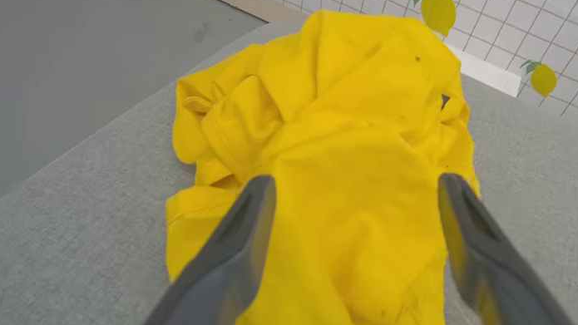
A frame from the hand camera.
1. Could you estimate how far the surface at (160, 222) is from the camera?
Approx. 23.5 centimeters
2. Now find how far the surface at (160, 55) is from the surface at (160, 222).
Approx. 79.5 centimeters
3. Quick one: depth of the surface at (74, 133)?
Approx. 76.5 centimeters
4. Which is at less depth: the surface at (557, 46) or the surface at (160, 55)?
The surface at (557, 46)
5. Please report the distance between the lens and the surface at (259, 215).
Approx. 9.5 centimeters
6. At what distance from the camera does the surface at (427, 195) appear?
Approx. 18.9 centimeters
